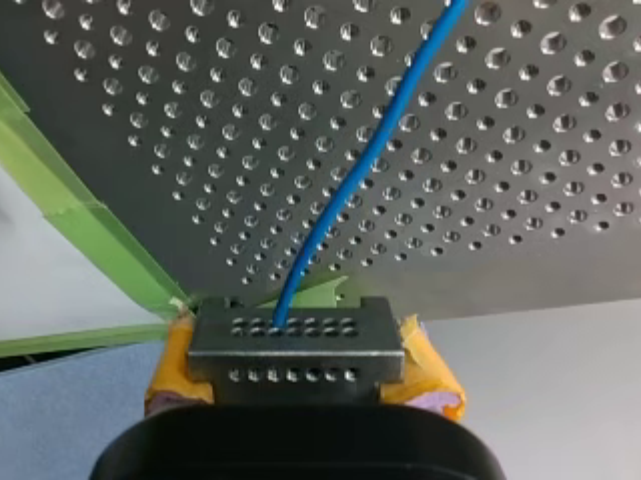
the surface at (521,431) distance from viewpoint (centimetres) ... 67
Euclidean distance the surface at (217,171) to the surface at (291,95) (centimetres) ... 7
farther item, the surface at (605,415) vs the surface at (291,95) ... surface at (605,415)
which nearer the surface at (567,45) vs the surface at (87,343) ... surface at (567,45)
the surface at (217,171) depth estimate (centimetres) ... 31
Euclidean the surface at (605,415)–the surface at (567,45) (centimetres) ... 50
